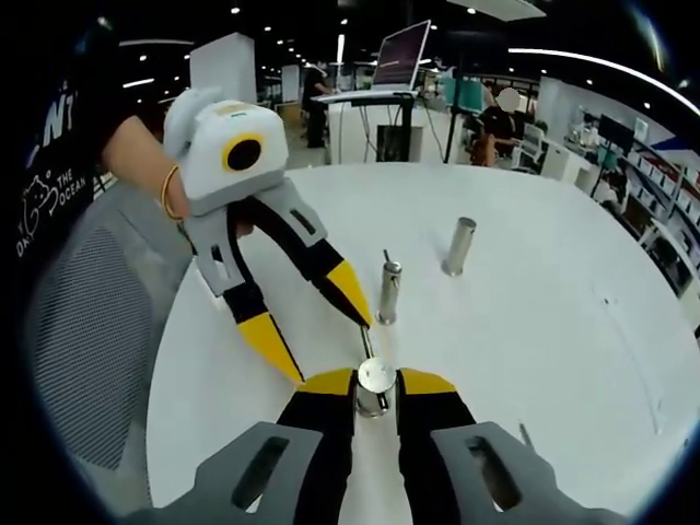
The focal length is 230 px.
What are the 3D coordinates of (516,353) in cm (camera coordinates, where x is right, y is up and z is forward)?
(14.1, -8.0, 17.1)

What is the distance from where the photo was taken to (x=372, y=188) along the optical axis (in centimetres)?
39.8

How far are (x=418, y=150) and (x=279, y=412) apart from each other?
2.21 meters

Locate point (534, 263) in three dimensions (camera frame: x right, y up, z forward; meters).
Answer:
(0.238, 0.006, 0.263)

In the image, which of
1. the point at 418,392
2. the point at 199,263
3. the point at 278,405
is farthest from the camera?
the point at 278,405

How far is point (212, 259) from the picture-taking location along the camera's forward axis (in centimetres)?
12.1

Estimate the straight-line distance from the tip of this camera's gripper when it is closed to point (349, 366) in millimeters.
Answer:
51

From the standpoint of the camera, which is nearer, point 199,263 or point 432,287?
point 199,263

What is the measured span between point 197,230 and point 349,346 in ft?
0.48

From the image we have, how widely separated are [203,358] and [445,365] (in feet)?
0.70

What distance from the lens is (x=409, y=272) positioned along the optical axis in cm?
24.7

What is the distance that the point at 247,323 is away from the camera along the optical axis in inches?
4.56

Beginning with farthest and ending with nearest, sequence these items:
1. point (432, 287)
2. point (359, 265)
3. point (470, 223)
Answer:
point (359, 265)
point (432, 287)
point (470, 223)

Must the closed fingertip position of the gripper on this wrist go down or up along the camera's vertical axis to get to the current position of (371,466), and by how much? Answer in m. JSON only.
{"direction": "down", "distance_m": 0.072}

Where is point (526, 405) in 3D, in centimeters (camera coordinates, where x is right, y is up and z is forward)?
(13.7, -11.6, 13.4)

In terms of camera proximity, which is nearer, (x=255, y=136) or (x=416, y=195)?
(x=255, y=136)

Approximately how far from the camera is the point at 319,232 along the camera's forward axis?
0.536 feet

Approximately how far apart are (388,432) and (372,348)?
0.07 m

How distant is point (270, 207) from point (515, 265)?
11.35 inches

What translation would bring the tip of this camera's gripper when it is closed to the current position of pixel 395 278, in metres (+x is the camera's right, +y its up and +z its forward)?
(0.017, 0.054, 0.035)

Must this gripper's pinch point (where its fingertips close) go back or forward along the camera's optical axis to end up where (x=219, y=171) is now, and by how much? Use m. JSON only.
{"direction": "back", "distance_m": 0.018}

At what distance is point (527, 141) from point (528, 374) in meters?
4.04

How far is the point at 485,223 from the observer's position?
32.7 cm

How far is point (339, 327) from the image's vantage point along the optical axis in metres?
0.20

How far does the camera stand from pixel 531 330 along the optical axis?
18.8 cm

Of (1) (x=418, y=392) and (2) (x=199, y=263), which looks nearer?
(1) (x=418, y=392)

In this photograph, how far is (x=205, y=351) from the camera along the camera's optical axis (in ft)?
0.55
